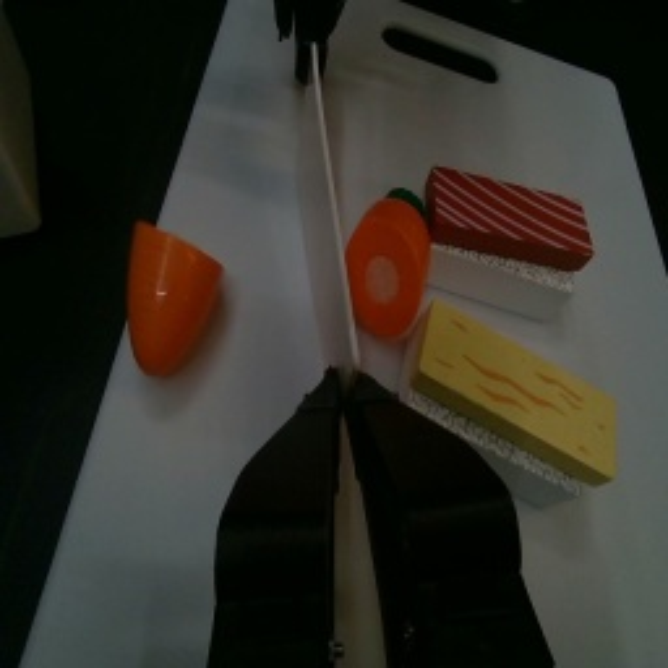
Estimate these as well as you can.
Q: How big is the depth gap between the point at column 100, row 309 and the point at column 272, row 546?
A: around 10.1 cm
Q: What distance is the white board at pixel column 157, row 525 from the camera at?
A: around 14.3 cm
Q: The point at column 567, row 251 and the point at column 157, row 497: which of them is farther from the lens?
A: the point at column 567, row 251
